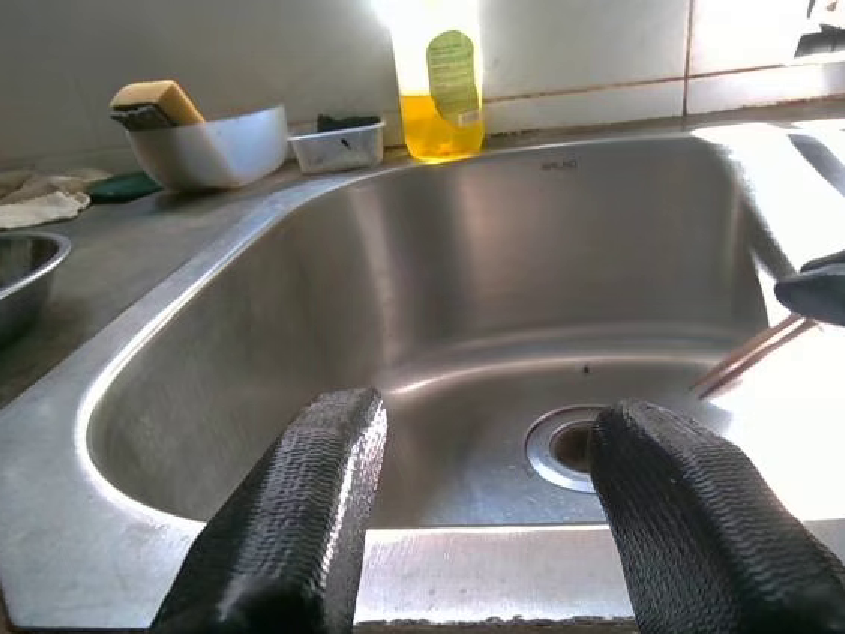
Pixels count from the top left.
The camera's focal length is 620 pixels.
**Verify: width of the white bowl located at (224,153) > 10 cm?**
no

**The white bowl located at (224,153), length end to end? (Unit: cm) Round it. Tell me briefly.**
12 cm or so.

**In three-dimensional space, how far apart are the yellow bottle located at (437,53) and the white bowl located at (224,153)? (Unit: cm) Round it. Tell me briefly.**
My estimate is 18 cm.

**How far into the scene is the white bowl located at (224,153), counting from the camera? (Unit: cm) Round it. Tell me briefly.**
Maybe 48 cm.

